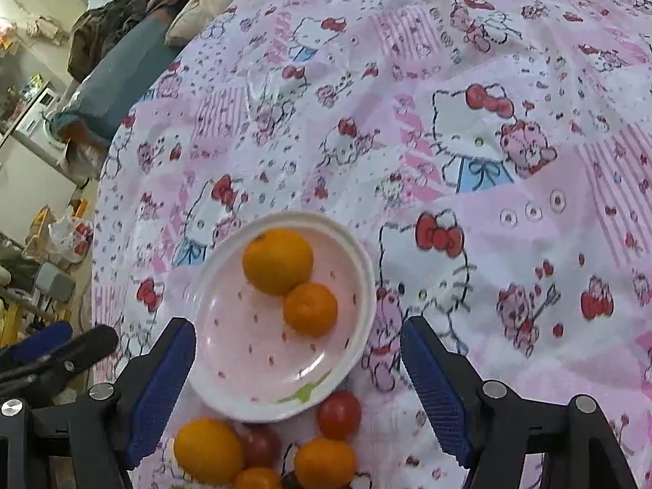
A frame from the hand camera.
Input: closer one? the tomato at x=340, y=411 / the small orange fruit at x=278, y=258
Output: tomato
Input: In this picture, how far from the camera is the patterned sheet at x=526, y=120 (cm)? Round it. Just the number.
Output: 25
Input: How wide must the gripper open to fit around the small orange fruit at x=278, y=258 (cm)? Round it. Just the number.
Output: 6
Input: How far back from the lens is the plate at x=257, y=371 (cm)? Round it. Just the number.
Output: 29
